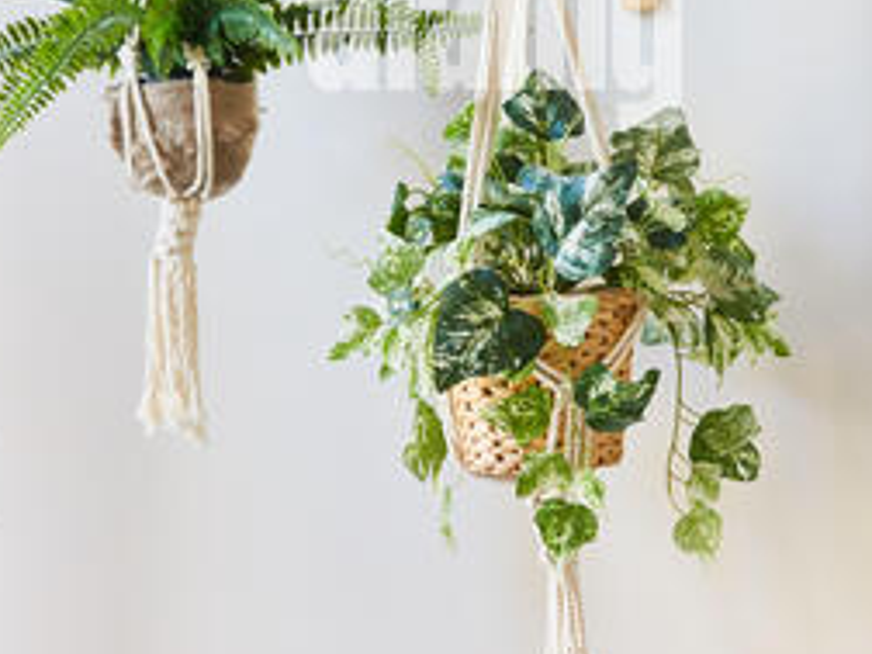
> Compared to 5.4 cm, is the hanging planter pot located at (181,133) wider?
yes
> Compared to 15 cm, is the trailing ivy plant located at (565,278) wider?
yes
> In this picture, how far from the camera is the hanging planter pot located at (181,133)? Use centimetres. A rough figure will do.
244 cm
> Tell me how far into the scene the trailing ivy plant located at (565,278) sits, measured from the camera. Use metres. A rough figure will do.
2.26 m
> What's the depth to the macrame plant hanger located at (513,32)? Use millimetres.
2375 mm
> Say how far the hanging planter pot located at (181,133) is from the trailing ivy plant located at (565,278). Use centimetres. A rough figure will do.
39 cm
